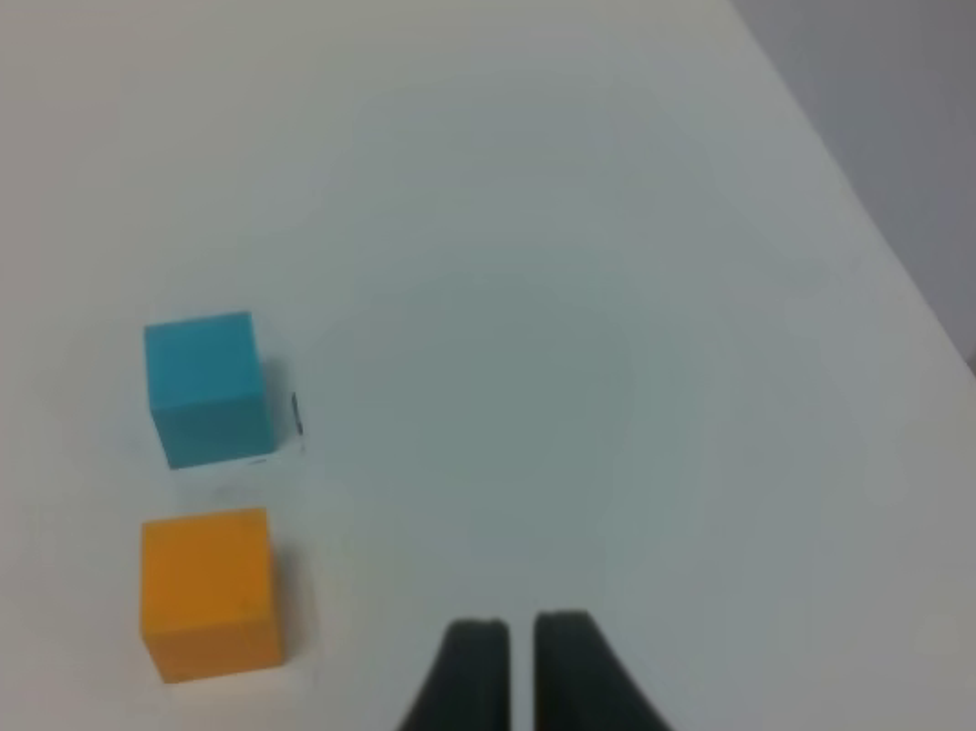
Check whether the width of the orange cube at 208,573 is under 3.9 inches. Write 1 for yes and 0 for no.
1
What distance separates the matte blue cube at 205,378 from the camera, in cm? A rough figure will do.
40 centimeters.
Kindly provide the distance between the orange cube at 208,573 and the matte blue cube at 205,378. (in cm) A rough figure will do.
Around 8 centimeters, point to point.
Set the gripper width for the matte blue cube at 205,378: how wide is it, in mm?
Something like 40 millimeters.
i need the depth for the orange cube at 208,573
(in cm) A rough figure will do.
36 centimeters or so.
